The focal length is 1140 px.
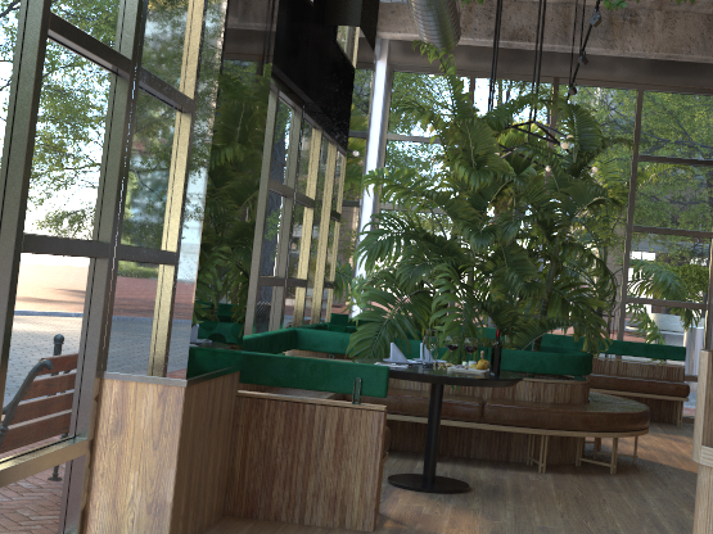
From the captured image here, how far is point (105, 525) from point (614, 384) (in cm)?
811

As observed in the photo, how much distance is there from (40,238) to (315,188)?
4.86m

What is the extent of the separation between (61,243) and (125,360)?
792 millimetres

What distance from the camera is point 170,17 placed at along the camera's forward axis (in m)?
5.10

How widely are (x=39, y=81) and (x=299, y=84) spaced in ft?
14.3

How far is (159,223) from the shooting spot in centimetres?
509

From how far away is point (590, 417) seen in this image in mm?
8318

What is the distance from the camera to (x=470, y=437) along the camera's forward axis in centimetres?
875

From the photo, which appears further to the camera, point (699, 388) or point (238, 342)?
point (238, 342)

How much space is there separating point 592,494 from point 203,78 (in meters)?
4.11

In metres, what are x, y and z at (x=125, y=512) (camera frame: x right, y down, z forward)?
(-1.00, 1.06, 5.08)

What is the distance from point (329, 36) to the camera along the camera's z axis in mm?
9069

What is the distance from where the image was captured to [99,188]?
5.01 m

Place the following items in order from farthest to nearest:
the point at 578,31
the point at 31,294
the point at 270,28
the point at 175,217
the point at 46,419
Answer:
the point at 578,31, the point at 270,28, the point at 175,217, the point at 46,419, the point at 31,294

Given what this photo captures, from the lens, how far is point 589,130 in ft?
31.2

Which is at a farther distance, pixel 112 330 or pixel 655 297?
pixel 655 297

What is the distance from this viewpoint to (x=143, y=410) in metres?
5.08

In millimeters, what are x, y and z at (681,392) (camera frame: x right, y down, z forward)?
(3476, 1336, 12129)

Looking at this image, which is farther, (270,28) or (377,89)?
(377,89)

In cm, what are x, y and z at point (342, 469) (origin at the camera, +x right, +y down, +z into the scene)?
(-7, 104, 598)

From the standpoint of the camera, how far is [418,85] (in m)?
13.2

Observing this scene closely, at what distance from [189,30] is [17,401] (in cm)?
178

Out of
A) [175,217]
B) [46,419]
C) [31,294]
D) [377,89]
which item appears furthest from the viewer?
[377,89]
